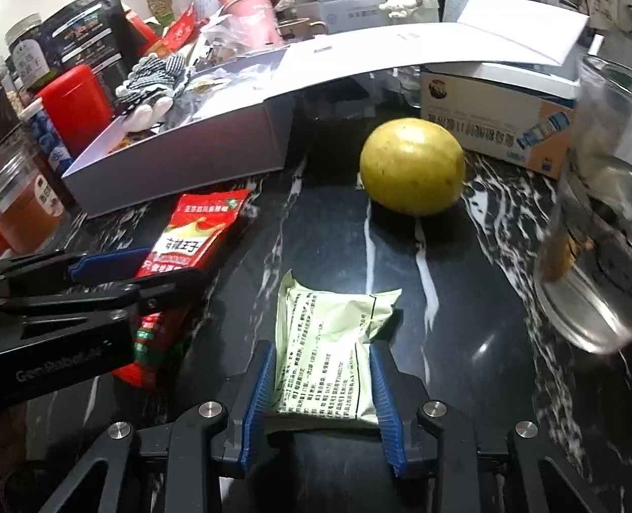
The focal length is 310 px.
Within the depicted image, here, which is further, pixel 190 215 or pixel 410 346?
pixel 190 215

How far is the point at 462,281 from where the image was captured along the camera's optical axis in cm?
14.3

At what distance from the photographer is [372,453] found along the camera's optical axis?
10.1 cm

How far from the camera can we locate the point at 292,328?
13.0 centimetres

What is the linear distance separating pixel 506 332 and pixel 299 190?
0.158 meters

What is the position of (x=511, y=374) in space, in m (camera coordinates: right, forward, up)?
(0.084, 0.108, -0.050)

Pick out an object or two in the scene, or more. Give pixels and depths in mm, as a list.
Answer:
- pale green packet (329, 357): 120 mm
- yellow fruit (413, 166): 142 mm

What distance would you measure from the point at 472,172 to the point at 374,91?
187 mm

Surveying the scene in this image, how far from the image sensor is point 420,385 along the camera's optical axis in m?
0.090

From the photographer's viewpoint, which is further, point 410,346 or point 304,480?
point 410,346

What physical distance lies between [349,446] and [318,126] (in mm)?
264

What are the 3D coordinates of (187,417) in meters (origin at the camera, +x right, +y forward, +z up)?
(-0.035, 0.071, -0.043)

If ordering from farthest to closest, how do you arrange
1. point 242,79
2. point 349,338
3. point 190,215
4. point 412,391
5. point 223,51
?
point 223,51 > point 242,79 > point 190,215 > point 349,338 > point 412,391

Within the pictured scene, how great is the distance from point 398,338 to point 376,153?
93 millimetres

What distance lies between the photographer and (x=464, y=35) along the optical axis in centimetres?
22.0

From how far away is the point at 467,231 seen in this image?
0.164m

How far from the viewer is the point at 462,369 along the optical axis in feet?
0.379

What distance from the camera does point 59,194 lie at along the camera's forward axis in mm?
288
